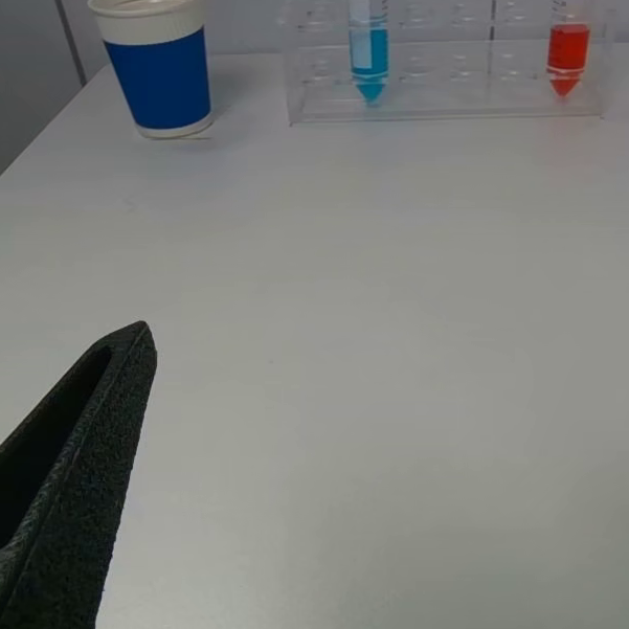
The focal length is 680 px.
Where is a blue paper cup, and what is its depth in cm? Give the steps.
Position in the image: (165, 96)
Edge pixels: (114, 65), (205, 58)
Size in the image = sqrt((205 - 114)**2 + (65 - 58)**2) = 91 px
Physical size ~ 6.4 cm
Distance from the camera = focal length * physical size / size in the image = 680 * 6.4 / 91 = 47.8 cm
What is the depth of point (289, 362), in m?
0.322
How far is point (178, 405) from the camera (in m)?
0.304
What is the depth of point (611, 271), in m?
0.363
